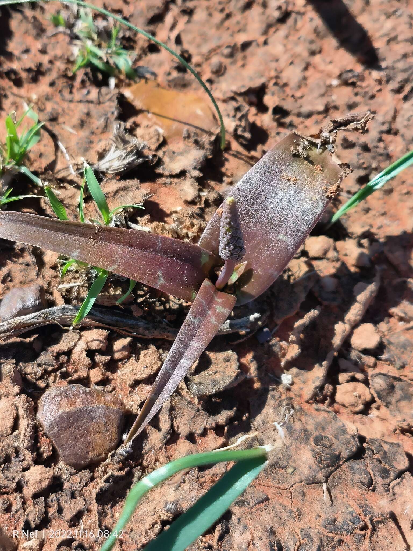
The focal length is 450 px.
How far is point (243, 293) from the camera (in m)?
0.14
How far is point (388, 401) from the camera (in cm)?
14.6
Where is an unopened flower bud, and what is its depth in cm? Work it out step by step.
Position in the image: (231, 232)
Opposite edges: (229, 197), (232, 259)
Size in the image = sqrt((232 - 229)**2 + (259 - 197)**2) = 62 px
Real size ~ 1.5 cm
Distance = focal length * real size / size in the image = 450 * 1.5 / 62 = 10.9 cm
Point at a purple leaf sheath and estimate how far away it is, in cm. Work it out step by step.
Position in the image: (277, 210)
Opposite edges: (237, 302), (312, 147)
Size in the image = sqrt((312 - 237)**2 + (302 - 147)**2) = 172 px
Real size ~ 5.3 cm
Distance = focal length * real size / size in the image = 450 * 5.3 / 172 = 13.9 cm
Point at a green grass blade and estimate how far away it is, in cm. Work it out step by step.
Position in the image: (97, 194)
Opposite edges: (86, 165), (109, 223)
Size in the image = sqrt((109 - 86)**2 + (223 - 165)**2) = 62 px
Real size ~ 2.0 cm
Distance = focal length * real size / size in the image = 450 * 2.0 / 62 = 14.5 cm
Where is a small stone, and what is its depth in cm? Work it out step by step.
Position in the image: (81, 423)
Opposite edges: (42, 396), (116, 446)
Size in the image = sqrt((116 - 42)**2 + (446 - 396)**2) = 89 px
Real size ~ 2.5 cm
Distance = focal length * real size / size in the image = 450 * 2.5 / 89 = 12.6 cm
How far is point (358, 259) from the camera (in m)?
0.17
